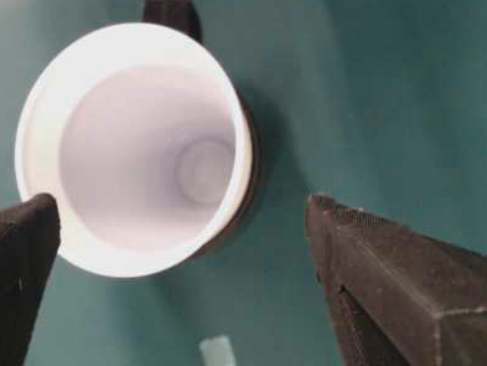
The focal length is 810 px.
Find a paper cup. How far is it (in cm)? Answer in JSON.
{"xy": [136, 150], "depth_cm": 30.6}
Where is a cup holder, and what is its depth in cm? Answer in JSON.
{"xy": [243, 169], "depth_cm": 24.9}
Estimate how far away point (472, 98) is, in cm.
32.7
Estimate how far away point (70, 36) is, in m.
0.349
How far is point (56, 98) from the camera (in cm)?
26.8
